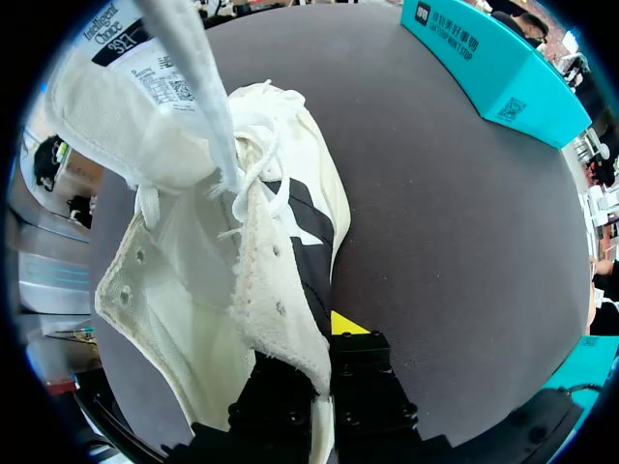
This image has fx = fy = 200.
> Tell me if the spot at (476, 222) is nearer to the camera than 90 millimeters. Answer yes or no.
no
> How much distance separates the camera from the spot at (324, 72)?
Maybe 196 millimeters.
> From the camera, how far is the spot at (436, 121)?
Estimated at 175 millimeters.
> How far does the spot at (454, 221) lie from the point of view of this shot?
153 millimeters, roughly.
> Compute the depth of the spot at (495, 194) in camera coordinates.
Depth: 156 millimeters.
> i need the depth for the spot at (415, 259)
Roughly 148 millimeters from the viewpoint.
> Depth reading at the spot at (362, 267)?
It's about 150 millimeters away.
